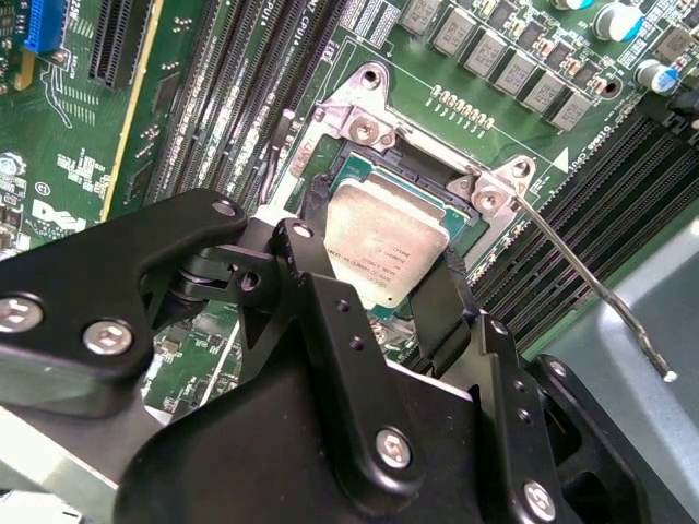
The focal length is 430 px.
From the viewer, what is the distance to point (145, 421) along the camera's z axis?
6.4cm

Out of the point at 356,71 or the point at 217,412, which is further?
the point at 356,71

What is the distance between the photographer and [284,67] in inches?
4.88

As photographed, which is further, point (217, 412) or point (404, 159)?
point (404, 159)

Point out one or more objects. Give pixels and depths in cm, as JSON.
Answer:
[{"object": "flat square silver-grey metal cpu", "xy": [392, 235], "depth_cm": 14.4}, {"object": "black socket", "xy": [418, 188], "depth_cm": 13.9}]

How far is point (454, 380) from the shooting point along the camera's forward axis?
0.110 meters

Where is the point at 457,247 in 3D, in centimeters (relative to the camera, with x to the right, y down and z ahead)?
(3.9, -0.4, 15.6)

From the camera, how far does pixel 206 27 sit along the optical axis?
11.8 cm

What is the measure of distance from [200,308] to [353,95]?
0.243ft

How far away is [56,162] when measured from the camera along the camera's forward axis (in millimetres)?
144

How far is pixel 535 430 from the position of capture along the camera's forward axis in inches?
3.32

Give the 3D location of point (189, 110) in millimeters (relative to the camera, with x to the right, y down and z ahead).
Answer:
(-48, -45, 130)

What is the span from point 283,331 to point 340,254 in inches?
2.37

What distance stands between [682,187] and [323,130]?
0.115m

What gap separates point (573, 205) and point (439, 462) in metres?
0.104

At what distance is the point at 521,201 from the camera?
0.449ft

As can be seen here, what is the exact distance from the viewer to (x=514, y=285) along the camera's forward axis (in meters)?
0.163

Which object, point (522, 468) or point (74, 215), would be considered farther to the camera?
point (74, 215)
